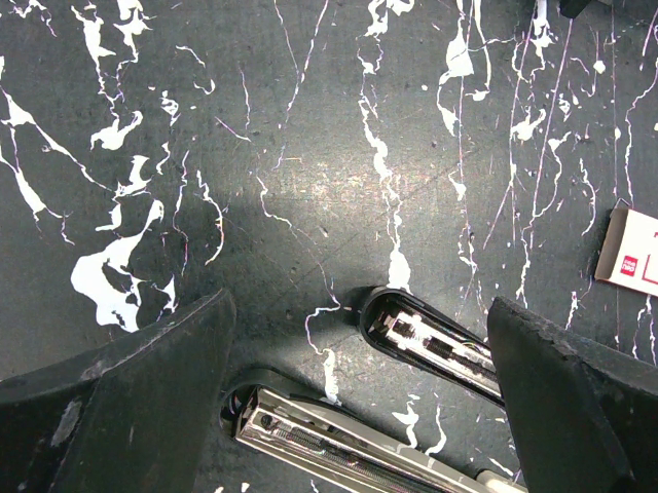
Prompt: Could you estimate how far the surface at column 369, row 348 is from the camera?
Response: roughly 0.211 meters

Prompt: How far off is the surface at column 116, row 392 from whoever took this picture?
Response: roughly 0.084 meters

Prompt: Work out which of the surface at column 577, row 395 and the surface at column 470, row 74 is closer to the camera.
Response: the surface at column 577, row 395

Prompt: what is distance of the surface at column 607, row 191 to the camera
Response: roughly 0.226 meters

Prompt: Check which of the surface at column 567, row 400 and the surface at column 647, row 252 is farther from the camera.
Response: the surface at column 647, row 252

